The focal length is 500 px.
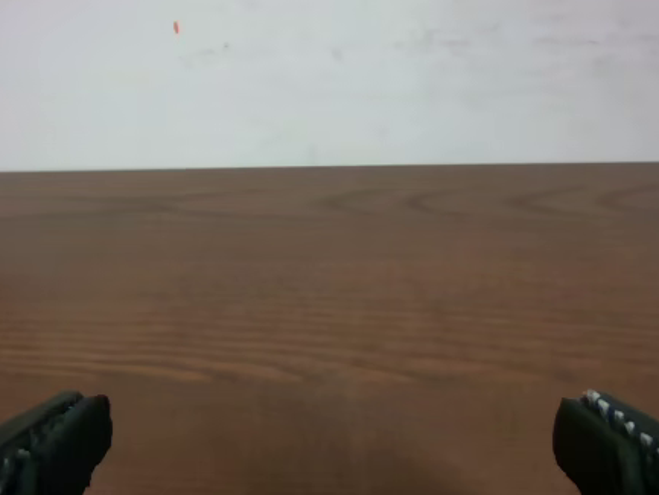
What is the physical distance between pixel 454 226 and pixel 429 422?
0.775ft

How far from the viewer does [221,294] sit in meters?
0.40

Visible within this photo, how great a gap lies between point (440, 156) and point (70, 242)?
421mm

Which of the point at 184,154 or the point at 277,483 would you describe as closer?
the point at 277,483

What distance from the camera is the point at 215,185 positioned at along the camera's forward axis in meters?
0.58

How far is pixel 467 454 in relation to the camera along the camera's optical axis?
0.889 ft

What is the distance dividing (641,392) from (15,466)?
33.5 centimetres

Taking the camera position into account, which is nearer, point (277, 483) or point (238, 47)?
point (277, 483)

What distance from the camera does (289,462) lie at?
0.27 metres

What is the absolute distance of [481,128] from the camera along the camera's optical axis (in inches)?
22.95

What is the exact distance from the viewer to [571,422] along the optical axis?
9.8cm

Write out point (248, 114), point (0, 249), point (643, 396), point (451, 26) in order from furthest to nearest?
1. point (248, 114)
2. point (451, 26)
3. point (0, 249)
4. point (643, 396)

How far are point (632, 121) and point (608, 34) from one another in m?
0.11

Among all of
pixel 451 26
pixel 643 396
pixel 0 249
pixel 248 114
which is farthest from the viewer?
pixel 248 114

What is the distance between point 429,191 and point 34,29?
478 millimetres

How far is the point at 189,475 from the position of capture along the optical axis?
0.27m

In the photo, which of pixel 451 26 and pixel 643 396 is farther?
pixel 451 26

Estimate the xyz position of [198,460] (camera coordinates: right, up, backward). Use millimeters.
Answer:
(-73, -118, -275)

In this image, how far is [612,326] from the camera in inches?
13.79

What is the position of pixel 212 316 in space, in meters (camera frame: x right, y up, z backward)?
(-0.090, -0.053, -0.381)

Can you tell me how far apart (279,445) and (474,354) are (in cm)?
14.3

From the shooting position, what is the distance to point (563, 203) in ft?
1.68

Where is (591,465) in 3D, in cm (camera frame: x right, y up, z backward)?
(4.7, -3.9, -8.8)
